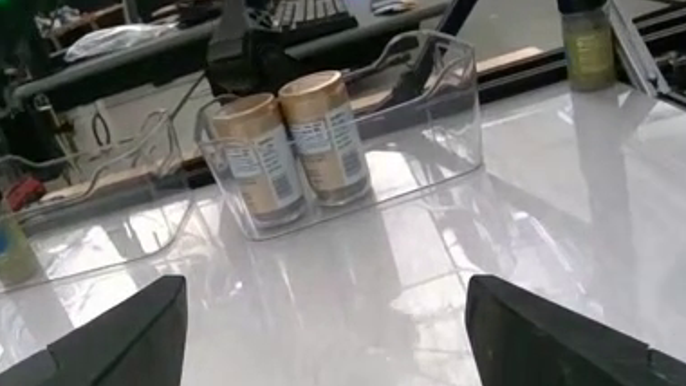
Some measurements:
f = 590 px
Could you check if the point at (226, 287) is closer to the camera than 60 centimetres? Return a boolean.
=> true
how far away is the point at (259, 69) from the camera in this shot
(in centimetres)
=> 62.7 centimetres
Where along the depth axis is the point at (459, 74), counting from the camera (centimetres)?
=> 53.1 centimetres
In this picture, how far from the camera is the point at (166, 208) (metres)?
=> 0.670 metres
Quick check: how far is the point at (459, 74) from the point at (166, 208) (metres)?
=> 0.360 metres
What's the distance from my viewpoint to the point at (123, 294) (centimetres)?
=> 51.1 centimetres
